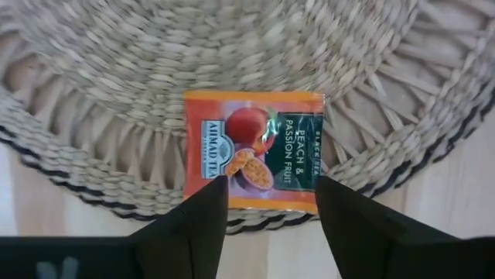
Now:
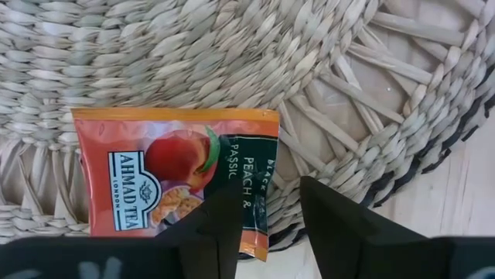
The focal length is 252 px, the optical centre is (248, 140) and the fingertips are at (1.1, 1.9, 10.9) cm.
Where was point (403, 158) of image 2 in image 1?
[418, 150]
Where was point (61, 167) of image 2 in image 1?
[160, 144]
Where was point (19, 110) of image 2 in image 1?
[138, 101]
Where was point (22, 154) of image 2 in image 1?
[135, 134]
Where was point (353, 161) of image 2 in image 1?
[381, 152]
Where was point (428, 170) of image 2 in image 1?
[438, 160]
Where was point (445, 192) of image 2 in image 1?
[447, 178]
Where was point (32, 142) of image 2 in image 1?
[144, 125]
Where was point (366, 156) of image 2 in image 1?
[391, 148]
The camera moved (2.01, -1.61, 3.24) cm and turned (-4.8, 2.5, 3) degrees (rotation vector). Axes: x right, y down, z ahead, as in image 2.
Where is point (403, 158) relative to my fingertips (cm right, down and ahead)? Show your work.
Same point in image 1: (418, 150)
Lens distortion: small
Without the rotation = (418, 150) rotated by (4.8, -2.5, -3) degrees = (402, 120)
Disparity in y = 120 - 158 = -38 px
Pixels from centre = 120 - 140 = -20 px
Depth = (focal length * move down - pixels from centre * move ahead) / disparity = (252 * (-1.61) - (-20) * 3.24) / (-38) = (-405.72 - (-64.8)) / (-38) = -340.92 / (-38) = 9.0 cm
Right of the camera = (x - centre x) * depth / focal length = (403 - 248) * 9.0 / 252 = 5.5 cm
Down from the camera = (y - centre y) * depth / focal length = (158 - 140) * 9.0 / 252 = 0.6 cm
Offset = (right, down, depth) - fingertips = (5.5, 0.6, 9.0) - (1.1, 1.9, 10.9) = (4.4, -1.3, -1.9) cm
Would the fingertips close on that exact spot? no
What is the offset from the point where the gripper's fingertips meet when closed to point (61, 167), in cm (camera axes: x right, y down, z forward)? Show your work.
Same point in image 1: (160, 144)
Lens distortion: small
Without the rotation = (160, 144) rotated by (4.8, -2.5, -3) degrees = (147, 128)
Disparity in x = 147 - 61 = 86 px
Pixels from centre = 147 - 248 = -101 px
Depth = (focal length * move right - pixels from centre * move ahead) / disparity = (252 * 2.01 - (-101) * 3.24) / 86 = (506.52 - (-327.24)) / 86 = 833.76 / 86 = 9.7 cm
Right of the camera = (x - centre x) * depth / focal length = (61 - 248) * 9.7 / 252 = -7.2 cm
Down from the camera = (y - centre y) * depth / focal length = (167 - 140) * 9.7 / 252 = 1.0 cm
Offset = (right, down, depth) - fingertips = (-7.2, 1.0, 9.7) - (1.1, 1.9, 10.9) = (-8.3, -0.9, -1.2) cm
Would the fingertips close on that exact spot? no
